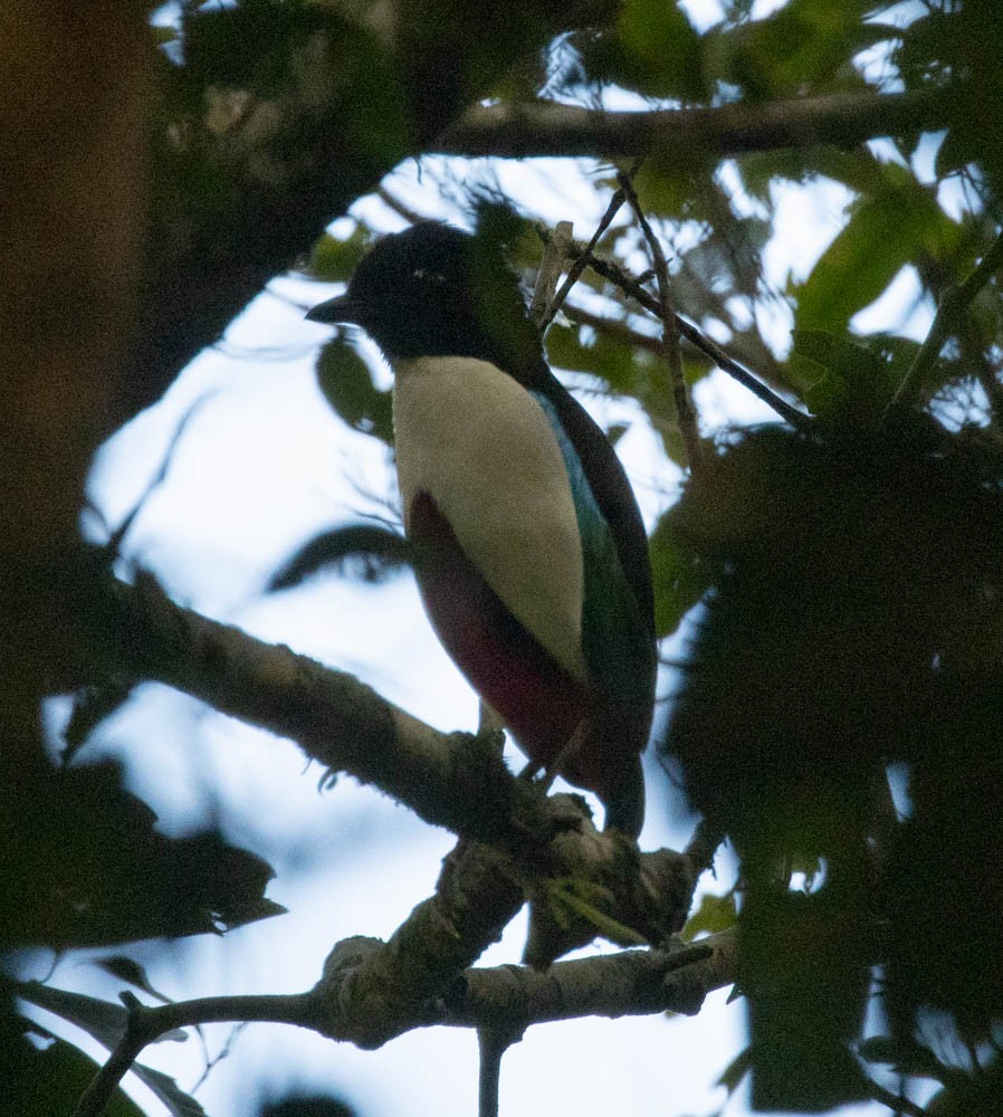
<question>How far is the bird seen at 513,512 from the thin twig seen at 669,331?
a: 2.7 inches
b: 0.8 inches
c: 0.4 inches
d: 1.5 inches</question>
<answer>a: 2.7 inches</answer>
<question>how long is the bird
a: 3.7 inches
b: 7.4 inches
c: 14.7 inches</question>
<answer>b: 7.4 inches</answer>
<question>what depth is the bird at
a: 48.2 inches
b: 12.0 inches
c: 96.5 inches
d: 24.1 inches</question>
<answer>d: 24.1 inches</answer>
<question>What size is the thin twig seen at 669,331 along its longest edge?
a: 3.4 inches
b: 4.9 inches</question>
<answer>a: 3.4 inches</answer>
<question>Width of the bird greater than 4.8 inches?
a: Yes
b: No</question>
<answer>b: No</answer>
<question>How wide should I open the fingers to get around the thin twig seen at 669,331?</question>
<answer>0.2 inches</answer>
<question>How far is the thin twig seen at 669,331 from me, looking through this camera?
a: 24.4 inches
b: 50.8 inches
c: 11.7 inches
d: 105.9 inches</question>
<answer>a: 24.4 inches</answer>
